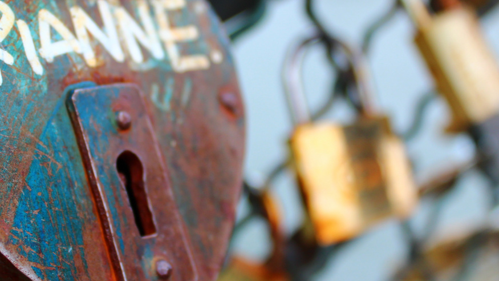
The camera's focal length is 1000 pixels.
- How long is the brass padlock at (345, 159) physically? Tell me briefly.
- Looks like 6.9 cm.
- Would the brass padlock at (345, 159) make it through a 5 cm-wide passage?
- Yes
